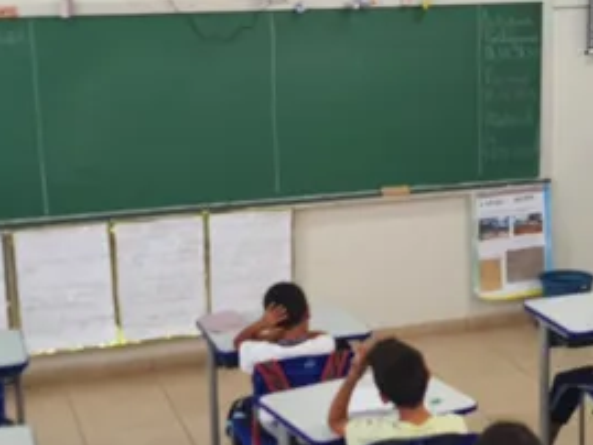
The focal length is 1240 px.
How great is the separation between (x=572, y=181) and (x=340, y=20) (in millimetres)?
1674

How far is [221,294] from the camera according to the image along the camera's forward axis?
21.4 feet

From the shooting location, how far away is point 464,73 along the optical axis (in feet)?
21.9

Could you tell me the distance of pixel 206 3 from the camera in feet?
20.4

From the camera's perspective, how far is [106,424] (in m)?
5.89

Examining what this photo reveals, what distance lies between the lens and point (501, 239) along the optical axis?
689 cm

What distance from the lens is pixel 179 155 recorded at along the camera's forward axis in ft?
20.9

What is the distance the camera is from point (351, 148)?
21.7 feet

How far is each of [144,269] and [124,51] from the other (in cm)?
110

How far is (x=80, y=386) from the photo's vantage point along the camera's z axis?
6.39 m

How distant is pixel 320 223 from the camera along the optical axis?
6646 millimetres

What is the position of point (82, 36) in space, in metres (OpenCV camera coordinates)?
(-1.01, -0.89, 6.11)

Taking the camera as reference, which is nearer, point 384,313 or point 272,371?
point 272,371

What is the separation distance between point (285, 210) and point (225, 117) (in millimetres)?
576

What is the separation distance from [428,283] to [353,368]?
307cm

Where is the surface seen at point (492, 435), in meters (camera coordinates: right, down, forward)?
(0.46, 0.49, 2.86)

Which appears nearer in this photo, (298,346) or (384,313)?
(298,346)

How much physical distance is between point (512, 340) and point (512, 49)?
1.60m

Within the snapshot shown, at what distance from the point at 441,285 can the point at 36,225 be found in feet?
7.18

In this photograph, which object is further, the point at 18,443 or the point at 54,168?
the point at 54,168

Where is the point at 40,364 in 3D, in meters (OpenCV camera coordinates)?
(-1.26, 0.70, 6.40)
